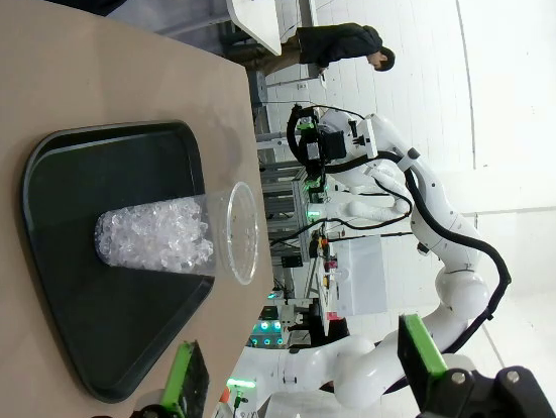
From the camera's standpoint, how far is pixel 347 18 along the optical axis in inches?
141.52

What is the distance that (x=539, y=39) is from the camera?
10.352 feet

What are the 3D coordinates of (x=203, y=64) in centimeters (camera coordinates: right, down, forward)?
(-13.5, -26.1, 61.5)

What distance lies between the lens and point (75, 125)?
0.311 meters

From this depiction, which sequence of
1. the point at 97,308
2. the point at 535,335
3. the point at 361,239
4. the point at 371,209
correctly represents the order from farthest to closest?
the point at 535,335 > the point at 361,239 > the point at 371,209 > the point at 97,308

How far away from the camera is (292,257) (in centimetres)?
255.2

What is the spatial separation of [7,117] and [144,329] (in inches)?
11.01

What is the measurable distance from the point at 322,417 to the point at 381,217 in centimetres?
180.4

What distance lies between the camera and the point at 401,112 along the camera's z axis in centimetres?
377.4

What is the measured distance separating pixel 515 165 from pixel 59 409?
452.2 cm

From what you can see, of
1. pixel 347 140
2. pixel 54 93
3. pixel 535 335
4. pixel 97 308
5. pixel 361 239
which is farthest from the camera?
pixel 535 335

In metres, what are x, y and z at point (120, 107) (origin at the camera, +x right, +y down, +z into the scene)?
(-0.181, -0.118, 0.384)

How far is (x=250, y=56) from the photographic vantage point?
10.126ft

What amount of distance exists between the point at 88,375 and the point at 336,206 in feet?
7.685

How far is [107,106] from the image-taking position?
36.2 centimetres

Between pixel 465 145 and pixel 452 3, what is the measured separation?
65.24 inches

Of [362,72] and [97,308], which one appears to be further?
[362,72]

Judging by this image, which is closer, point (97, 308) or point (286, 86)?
point (97, 308)

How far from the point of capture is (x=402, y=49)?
3587 millimetres

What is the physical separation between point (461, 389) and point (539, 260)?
4935mm

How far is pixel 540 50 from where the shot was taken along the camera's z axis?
3188 millimetres

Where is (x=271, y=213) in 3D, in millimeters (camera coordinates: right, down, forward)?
(-45, 33, 2712)

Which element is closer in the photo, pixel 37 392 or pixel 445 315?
pixel 37 392
